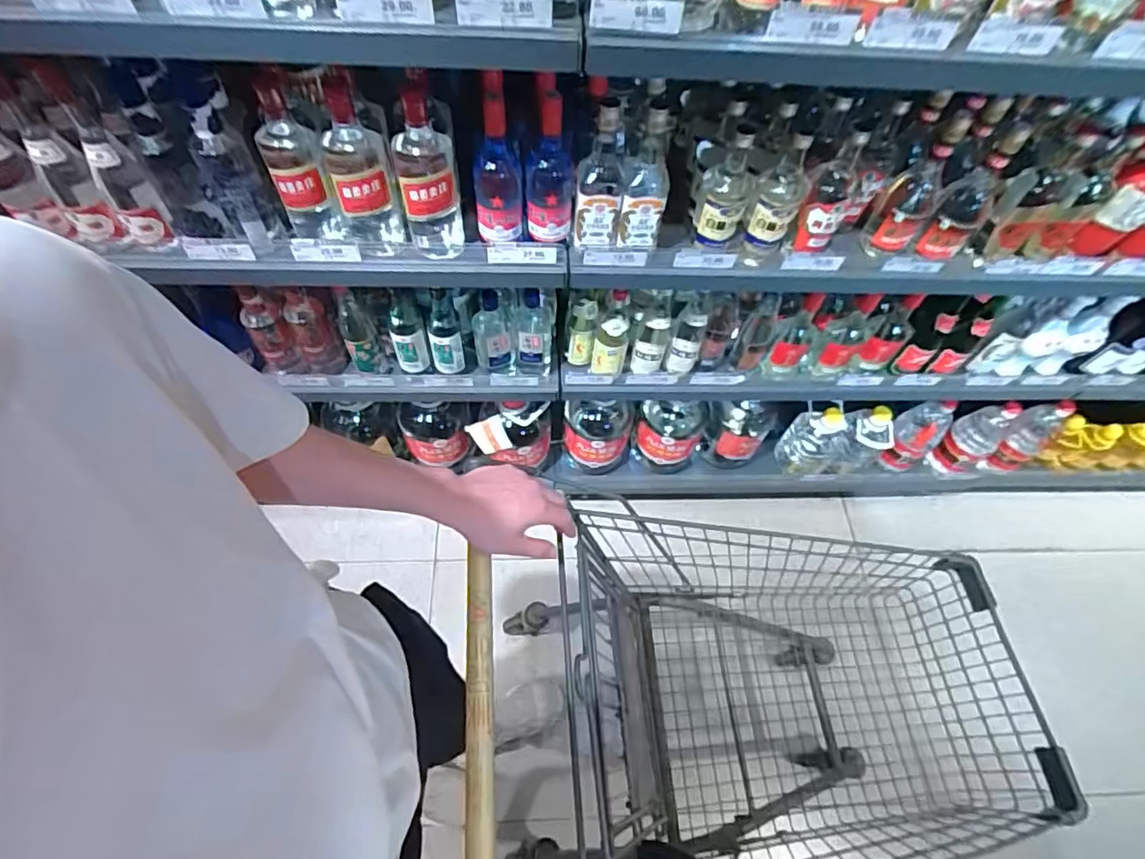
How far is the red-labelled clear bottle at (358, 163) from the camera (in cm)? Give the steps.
Opposite edges: (335, 71), (376, 254)
Actual size ≈ 27.1 cm
Size in the image = √((376 - 335)² + (254 - 71)²) = 188 px
Focal length ≈ 580 px
Distance from the camera = focal length · actual size / size in the image = 580 · 27.1 / 188 = 83.6 cm
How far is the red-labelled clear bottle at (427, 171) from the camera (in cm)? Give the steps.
Opposite edges: (412, 85), (437, 259)
Actual size ≈ 25.4 cm
Size in the image = √((437 - 412)² + (259 - 85)²) = 176 px
Distance from the camera = focal length · actual size / size in the image = 580 · 25.4 / 176 = 83.7 cm
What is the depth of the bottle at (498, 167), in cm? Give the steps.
Opposite edges: (491, 70), (499, 242)
Actual size ≈ 24.5 cm
Size in the image = √((499 - 491)² + (242 - 70)²) = 172 px
Distance from the camera = focal length · actual size / size in the image = 580 · 24.5 / 172 = 82.6 cm
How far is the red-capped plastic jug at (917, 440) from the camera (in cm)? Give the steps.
Opposite edges: (885, 469), (955, 401)
Actual size ≈ 24.9 cm
Size in the image = √((955 - 885)² + (469 - 401)²) = 98 px
Distance from the camera = focal length · actual size / size in the image = 580 · 24.9 / 98 = 147.4 cm
